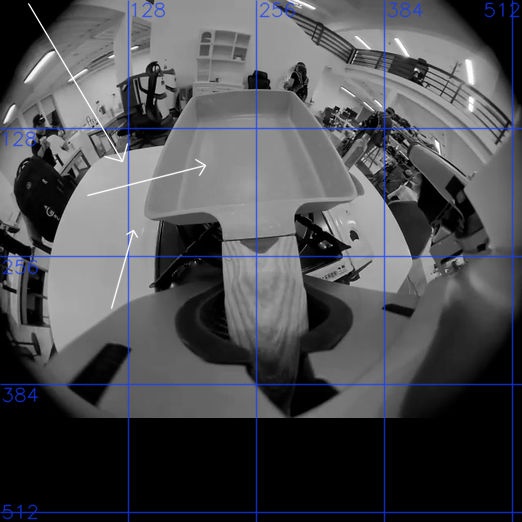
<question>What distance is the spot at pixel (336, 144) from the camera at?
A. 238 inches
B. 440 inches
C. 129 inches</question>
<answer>C</answer>
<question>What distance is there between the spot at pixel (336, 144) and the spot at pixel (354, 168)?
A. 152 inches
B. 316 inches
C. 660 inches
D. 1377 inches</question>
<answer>A</answer>
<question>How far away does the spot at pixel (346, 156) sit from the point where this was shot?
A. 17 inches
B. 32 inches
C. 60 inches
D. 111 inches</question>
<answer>A</answer>
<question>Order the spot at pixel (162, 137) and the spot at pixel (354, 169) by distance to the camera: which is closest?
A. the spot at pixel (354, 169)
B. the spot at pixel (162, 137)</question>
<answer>A</answer>
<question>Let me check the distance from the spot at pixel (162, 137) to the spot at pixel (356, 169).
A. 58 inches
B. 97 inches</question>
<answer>B</answer>
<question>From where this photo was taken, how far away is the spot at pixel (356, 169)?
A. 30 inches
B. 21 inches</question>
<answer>B</answer>
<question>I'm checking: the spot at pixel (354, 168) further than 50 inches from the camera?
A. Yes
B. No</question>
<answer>B</answer>
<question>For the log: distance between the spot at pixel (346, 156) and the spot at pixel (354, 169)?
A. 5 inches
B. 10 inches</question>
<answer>A</answer>
